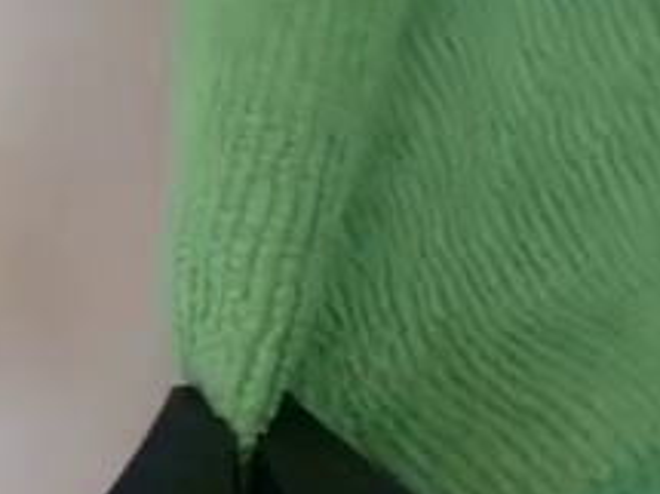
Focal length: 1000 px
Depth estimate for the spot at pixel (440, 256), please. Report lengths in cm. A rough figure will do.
11cm.
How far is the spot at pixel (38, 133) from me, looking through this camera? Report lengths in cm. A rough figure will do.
19cm.
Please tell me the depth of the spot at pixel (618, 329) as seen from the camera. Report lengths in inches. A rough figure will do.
4in.
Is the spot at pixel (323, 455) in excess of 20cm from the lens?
Nope.
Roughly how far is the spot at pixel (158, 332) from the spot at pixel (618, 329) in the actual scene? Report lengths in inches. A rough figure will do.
3in.
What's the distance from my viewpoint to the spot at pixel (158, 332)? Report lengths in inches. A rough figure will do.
7in.
